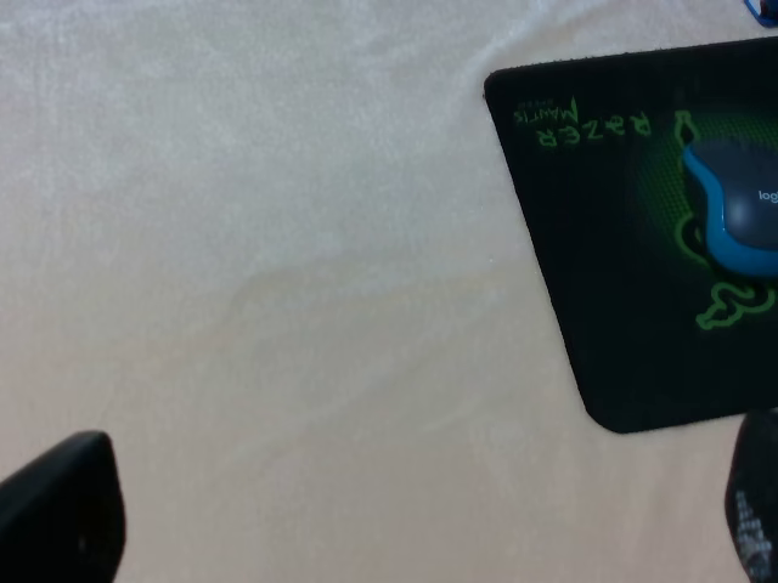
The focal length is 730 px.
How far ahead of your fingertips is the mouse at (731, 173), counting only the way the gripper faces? Still 288mm.
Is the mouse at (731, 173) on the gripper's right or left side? Right for the mouse at (731, 173).
